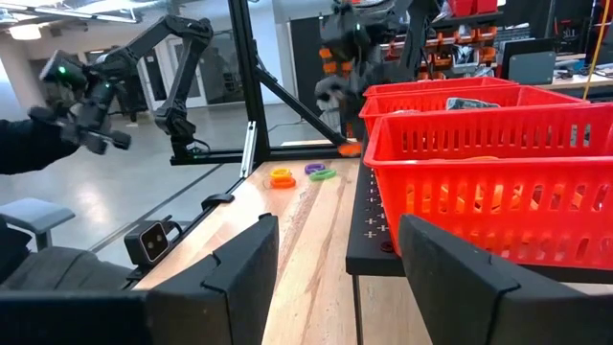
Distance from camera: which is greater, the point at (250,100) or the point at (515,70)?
The point at (515,70)
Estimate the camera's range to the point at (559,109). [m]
0.209 m
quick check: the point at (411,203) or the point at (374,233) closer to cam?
The point at (411,203)
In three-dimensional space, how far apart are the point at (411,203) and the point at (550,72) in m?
2.332 m
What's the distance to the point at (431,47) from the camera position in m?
2.214 m
